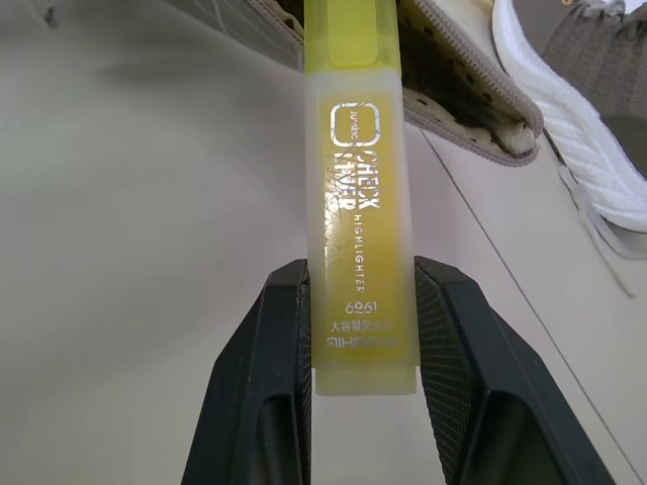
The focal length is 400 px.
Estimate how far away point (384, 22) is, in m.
0.10
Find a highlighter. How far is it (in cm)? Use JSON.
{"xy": [360, 202], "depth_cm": 9.2}
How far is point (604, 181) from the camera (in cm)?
30.3
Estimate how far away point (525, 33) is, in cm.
33.4
